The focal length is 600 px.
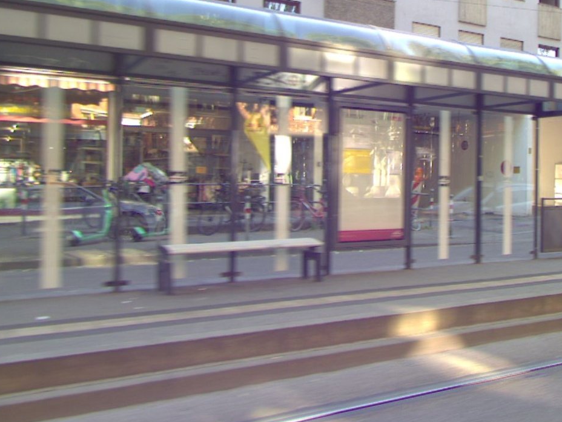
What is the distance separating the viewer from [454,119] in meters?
25.1

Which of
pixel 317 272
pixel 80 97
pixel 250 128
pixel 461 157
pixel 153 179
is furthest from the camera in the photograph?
pixel 461 157

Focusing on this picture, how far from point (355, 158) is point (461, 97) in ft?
7.00

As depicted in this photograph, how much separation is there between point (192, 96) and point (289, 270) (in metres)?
11.1

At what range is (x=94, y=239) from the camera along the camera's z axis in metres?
11.9

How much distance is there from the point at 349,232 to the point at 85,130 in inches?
556

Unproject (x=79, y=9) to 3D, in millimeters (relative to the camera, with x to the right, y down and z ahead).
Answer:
(-1641, -1595, 4982)

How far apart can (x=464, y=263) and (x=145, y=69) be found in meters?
4.88

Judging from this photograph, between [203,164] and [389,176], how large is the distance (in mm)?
11230

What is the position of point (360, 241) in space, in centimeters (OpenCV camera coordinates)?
(107, 38, 797)

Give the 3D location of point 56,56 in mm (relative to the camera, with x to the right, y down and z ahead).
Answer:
(-2271, -1515, 6237)

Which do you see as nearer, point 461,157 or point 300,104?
point 300,104

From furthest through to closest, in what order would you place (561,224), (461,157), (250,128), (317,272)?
(461,157)
(250,128)
(561,224)
(317,272)

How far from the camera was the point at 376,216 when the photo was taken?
26.8ft

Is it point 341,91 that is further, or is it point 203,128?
point 203,128

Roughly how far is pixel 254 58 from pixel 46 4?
1.81 meters

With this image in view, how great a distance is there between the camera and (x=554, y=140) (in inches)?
995

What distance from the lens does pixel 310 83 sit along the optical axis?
7566mm

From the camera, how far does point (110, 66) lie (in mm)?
6417

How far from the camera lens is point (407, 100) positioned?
8089mm

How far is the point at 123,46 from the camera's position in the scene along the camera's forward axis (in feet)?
16.9

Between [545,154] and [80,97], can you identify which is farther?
[545,154]

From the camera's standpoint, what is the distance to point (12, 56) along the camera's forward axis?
6.08m
